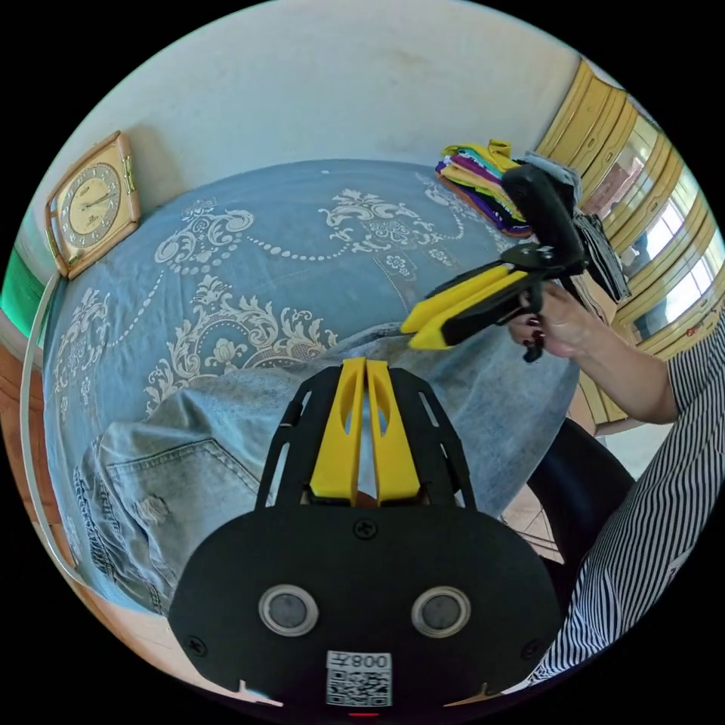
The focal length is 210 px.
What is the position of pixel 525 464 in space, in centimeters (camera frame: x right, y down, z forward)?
(29.8, 17.6, 30.6)

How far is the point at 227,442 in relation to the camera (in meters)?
0.250

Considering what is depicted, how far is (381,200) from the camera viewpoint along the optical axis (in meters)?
0.566

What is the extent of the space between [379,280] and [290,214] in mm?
331

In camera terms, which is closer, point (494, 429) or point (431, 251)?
point (494, 429)

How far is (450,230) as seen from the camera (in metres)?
0.576

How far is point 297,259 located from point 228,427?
1.191 ft

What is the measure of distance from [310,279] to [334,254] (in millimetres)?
96

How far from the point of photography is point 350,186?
56.8cm

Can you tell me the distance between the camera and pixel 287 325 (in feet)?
1.168

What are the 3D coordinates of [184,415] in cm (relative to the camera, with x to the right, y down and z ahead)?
(-27.2, 6.9, 24.4)

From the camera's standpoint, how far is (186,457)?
22.7 centimetres

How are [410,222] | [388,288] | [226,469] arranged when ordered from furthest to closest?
[410,222] → [388,288] → [226,469]

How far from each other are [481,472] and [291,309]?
0.438 meters

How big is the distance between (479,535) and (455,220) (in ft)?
2.844

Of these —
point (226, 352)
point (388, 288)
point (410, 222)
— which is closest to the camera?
point (226, 352)

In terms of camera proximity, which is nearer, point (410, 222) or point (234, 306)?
point (234, 306)

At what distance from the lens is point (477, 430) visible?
32.4 centimetres

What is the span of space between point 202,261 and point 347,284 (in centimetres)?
35.8

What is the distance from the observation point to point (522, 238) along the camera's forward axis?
0.706 m

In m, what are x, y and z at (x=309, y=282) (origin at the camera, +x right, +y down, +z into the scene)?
(-0.114, -0.176, 0.398)

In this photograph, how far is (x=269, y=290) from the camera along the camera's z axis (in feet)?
1.231

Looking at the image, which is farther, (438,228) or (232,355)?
(438,228)
